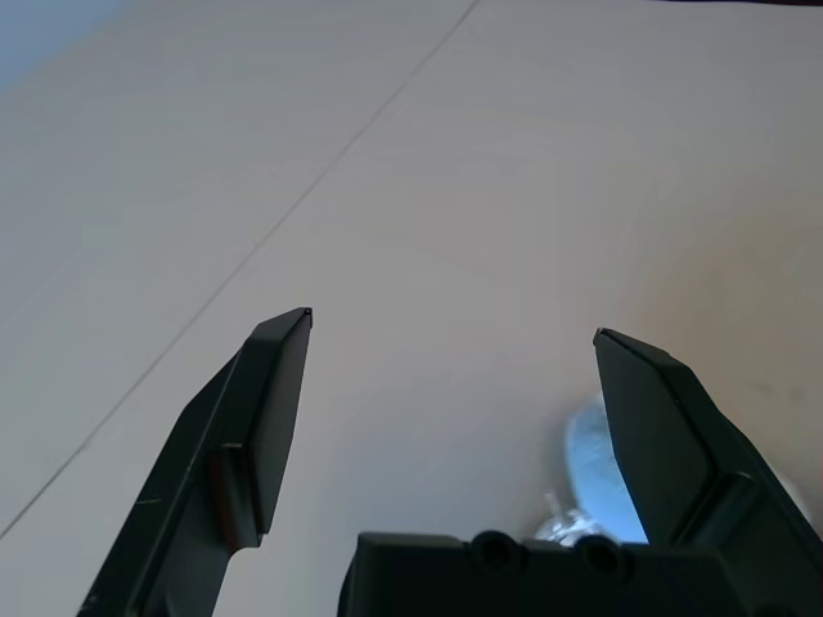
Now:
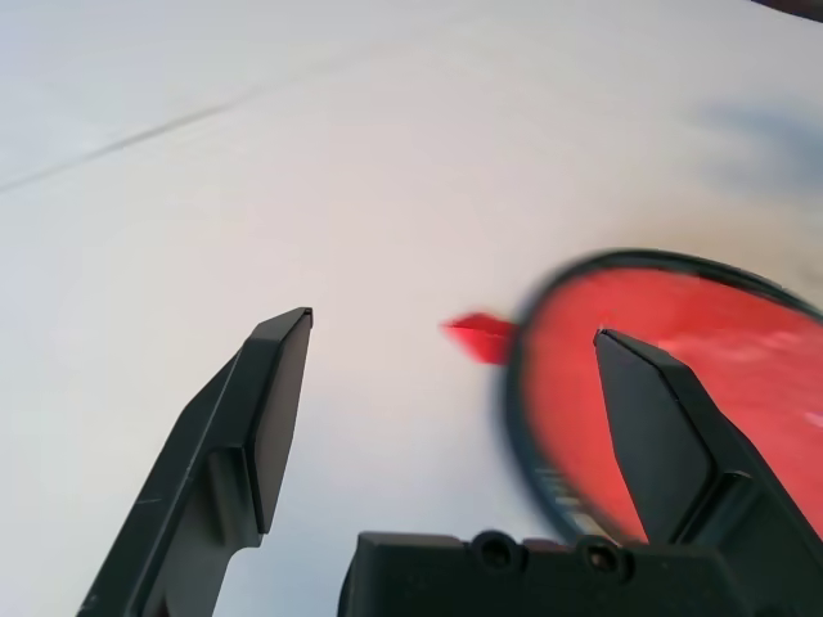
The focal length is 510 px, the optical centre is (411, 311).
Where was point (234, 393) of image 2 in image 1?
on the gripper
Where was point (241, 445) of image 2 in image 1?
on the gripper
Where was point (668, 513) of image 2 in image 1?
on the gripper
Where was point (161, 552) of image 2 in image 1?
on the gripper
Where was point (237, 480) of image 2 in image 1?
on the gripper
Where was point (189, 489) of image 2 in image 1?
on the gripper
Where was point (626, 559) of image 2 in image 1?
on the gripper
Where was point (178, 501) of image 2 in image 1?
on the gripper
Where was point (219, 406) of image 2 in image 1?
on the gripper
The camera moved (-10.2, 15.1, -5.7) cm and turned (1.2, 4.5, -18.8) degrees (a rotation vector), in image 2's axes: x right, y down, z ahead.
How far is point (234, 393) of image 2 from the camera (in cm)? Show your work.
Match in image 1: it moves with the camera, so can't triangulate
Depth by eye ≈ 8.8 cm
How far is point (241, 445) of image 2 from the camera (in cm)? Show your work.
Match in image 1: it moves with the camera, so can't triangulate
Depth by eye ≈ 7.8 cm
